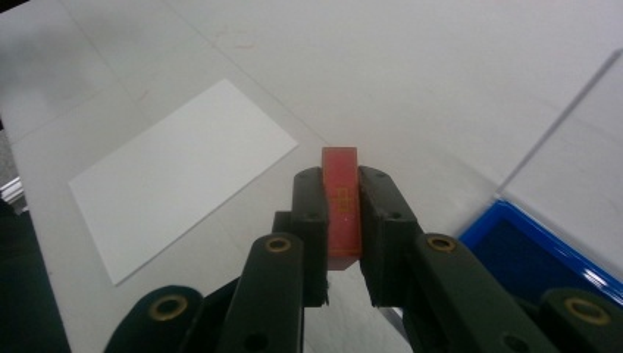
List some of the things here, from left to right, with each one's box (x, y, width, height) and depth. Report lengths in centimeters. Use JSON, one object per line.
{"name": "white paper sheet", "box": [69, 81, 228, 203], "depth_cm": 22.9}
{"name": "blue plastic tray", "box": [460, 200, 163, 107], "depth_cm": 15.7}

